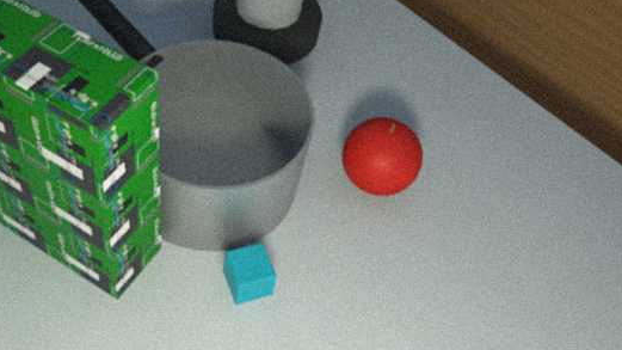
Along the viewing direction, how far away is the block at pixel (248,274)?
0.564 m
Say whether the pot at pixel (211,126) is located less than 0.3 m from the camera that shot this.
No
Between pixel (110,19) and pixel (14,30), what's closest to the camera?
Pixel (14,30)
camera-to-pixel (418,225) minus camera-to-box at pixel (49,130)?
0.233 m
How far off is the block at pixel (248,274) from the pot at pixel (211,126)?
0.188 m
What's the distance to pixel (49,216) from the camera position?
0.522 m
